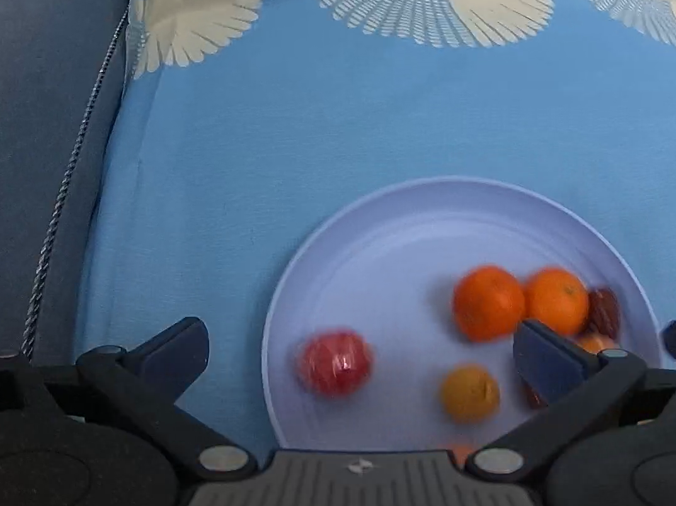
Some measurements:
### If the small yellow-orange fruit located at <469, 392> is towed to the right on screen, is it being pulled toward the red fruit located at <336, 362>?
no

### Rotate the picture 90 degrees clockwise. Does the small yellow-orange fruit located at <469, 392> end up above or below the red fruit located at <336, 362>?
below

